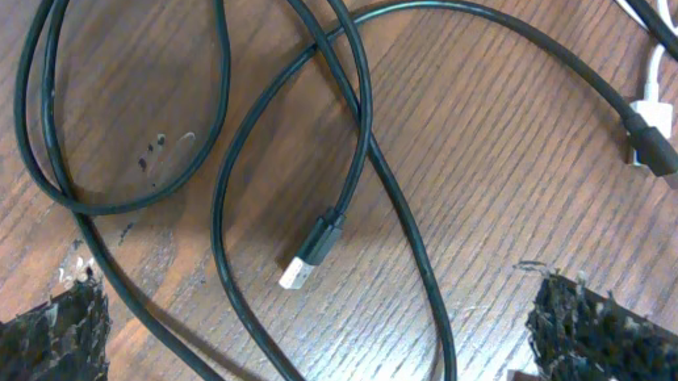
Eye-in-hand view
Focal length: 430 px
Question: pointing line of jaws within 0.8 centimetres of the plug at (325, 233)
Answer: No.

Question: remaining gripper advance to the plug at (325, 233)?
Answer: 6.4 centimetres.

